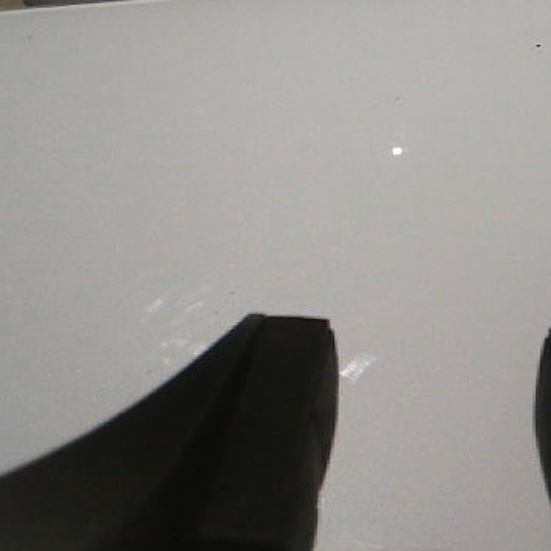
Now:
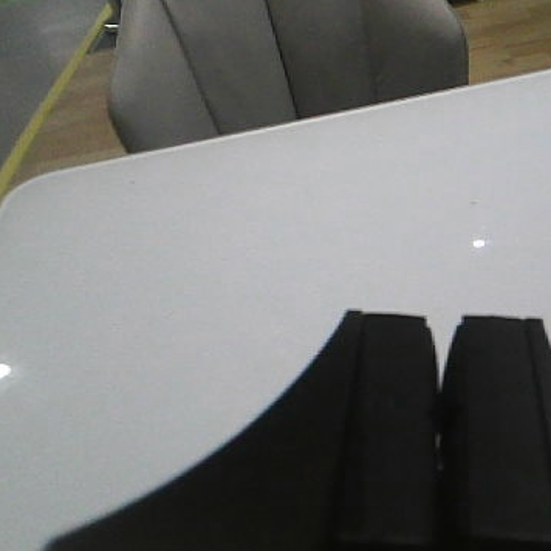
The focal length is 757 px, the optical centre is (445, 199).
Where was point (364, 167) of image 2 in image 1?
[286, 50]
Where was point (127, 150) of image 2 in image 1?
[26, 3]
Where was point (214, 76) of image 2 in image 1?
out of view
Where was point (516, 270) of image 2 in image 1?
[432, 170]
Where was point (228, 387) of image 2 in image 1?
[122, 260]
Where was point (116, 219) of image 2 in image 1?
[9, 75]
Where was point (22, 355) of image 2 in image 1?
out of view
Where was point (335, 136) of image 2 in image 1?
[257, 14]
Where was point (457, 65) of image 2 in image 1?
out of view
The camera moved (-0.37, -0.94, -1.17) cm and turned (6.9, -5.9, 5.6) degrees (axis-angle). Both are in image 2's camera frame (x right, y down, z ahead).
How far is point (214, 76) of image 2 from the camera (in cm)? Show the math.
Match in image 1: out of view, so can't triangulate
Depth by eye ≈ 106.7 cm
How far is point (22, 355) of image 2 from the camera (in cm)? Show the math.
Match in image 1: out of view, so can't triangulate
Depth by eye ≈ 60.9 cm
